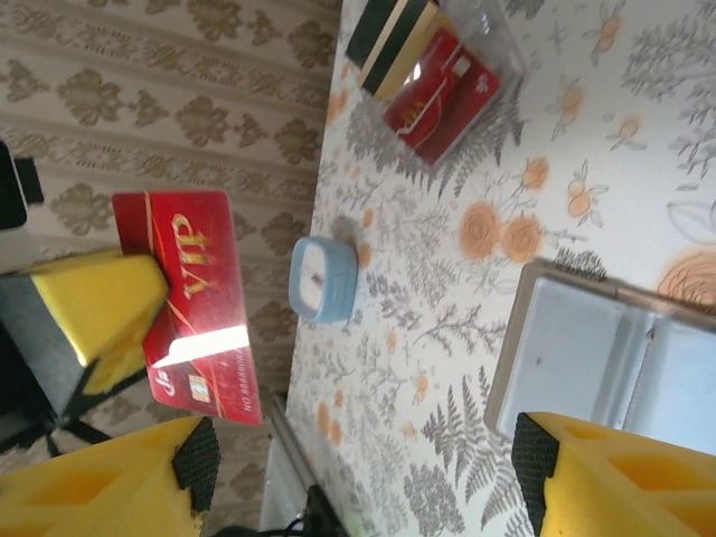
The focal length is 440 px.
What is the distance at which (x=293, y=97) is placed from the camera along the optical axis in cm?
64.5

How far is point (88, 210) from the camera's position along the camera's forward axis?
22.18 inches

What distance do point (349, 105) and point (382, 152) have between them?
4.78 inches

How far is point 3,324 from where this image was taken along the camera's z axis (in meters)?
0.16

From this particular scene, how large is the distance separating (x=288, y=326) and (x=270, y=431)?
0.18 metres

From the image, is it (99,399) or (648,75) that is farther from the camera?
(648,75)

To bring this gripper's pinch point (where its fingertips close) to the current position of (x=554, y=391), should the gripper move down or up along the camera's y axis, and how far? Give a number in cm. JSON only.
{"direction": "down", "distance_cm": 2.8}

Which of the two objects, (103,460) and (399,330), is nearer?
(103,460)

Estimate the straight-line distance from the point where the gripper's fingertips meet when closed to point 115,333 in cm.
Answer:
10.3

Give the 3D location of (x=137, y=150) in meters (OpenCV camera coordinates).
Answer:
(-0.297, -0.156, 0.573)

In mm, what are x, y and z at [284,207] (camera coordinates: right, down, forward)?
(-118, -93, 672)

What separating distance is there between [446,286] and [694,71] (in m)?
0.19

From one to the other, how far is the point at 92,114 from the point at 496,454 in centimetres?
59.2

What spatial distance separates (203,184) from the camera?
0.62m

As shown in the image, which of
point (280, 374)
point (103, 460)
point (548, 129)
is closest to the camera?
point (103, 460)

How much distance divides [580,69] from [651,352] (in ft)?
0.51

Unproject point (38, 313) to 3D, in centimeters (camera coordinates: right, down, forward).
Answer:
(-11.1, 1.6, 14.9)

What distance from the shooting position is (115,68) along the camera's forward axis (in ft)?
1.79

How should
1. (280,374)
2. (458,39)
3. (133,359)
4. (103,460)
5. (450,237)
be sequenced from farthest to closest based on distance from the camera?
(280,374), (450,237), (458,39), (133,359), (103,460)

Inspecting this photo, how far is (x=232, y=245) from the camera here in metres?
0.14

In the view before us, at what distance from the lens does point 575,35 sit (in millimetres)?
241

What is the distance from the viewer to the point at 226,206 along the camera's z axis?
0.14 meters

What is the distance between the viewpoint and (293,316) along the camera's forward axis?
2.334 feet

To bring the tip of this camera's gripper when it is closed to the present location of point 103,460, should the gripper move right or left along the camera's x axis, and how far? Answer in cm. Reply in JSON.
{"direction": "left", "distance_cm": 4.3}

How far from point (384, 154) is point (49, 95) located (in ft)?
1.38

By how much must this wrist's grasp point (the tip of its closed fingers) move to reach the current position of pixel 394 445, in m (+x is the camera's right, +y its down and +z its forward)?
(0.027, 0.118, 0.284)

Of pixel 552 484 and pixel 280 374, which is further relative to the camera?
pixel 280 374
